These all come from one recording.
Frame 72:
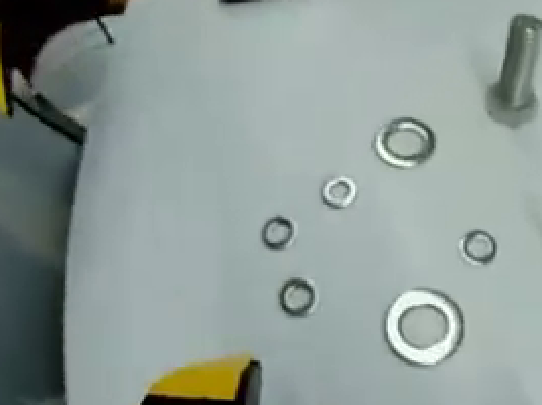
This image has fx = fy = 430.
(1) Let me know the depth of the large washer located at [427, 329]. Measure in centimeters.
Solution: 17.5 centimeters
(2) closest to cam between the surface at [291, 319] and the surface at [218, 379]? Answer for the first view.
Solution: the surface at [218, 379]
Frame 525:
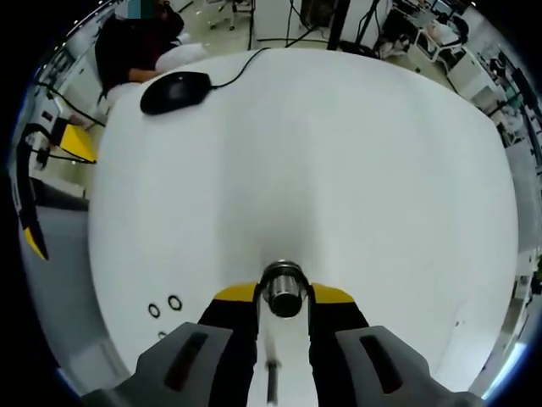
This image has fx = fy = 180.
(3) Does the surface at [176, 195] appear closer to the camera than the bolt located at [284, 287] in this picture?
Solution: no
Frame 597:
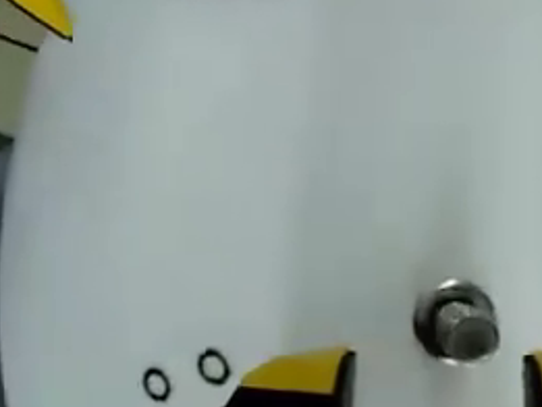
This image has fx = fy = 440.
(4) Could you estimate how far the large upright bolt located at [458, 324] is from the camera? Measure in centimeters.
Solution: 12.3 centimeters
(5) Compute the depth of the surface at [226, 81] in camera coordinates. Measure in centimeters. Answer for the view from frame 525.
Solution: 18.5 centimeters
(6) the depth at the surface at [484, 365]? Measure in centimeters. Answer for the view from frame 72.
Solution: 15.8 centimeters
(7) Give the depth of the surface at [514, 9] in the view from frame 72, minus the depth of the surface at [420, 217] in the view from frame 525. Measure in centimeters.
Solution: 11.7 centimeters
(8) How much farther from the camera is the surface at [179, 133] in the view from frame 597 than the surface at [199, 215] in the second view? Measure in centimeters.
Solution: 8.0 centimeters
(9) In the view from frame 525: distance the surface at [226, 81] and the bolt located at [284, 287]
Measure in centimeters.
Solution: 23.7 centimeters
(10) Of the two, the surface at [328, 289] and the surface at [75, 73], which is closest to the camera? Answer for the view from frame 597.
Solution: the surface at [328, 289]
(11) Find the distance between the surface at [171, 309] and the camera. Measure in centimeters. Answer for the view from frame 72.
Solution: 21.8 centimeters
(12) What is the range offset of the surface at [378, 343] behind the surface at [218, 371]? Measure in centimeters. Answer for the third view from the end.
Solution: 7.5 centimeters
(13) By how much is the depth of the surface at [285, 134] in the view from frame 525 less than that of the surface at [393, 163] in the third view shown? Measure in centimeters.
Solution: 3.0 centimeters
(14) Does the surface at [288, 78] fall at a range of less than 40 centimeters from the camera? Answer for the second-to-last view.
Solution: yes
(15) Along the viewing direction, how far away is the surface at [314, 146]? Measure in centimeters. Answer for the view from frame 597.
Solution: 21.6 centimeters
